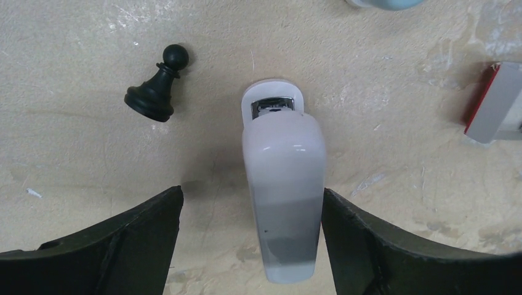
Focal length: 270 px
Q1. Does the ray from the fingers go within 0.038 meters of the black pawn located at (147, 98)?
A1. no

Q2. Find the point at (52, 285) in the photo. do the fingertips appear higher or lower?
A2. higher

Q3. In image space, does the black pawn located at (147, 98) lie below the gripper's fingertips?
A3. no

